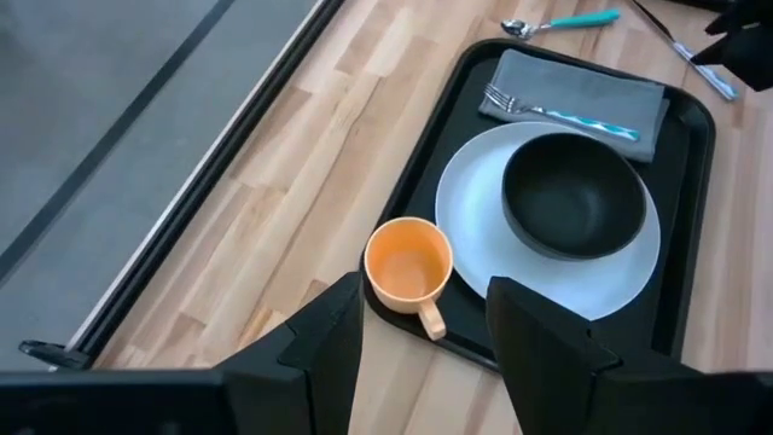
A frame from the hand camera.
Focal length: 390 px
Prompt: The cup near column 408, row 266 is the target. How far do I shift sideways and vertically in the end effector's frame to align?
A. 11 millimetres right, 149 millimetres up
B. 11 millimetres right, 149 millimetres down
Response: B

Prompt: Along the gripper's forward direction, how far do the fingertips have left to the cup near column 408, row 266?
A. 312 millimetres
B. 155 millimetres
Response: A

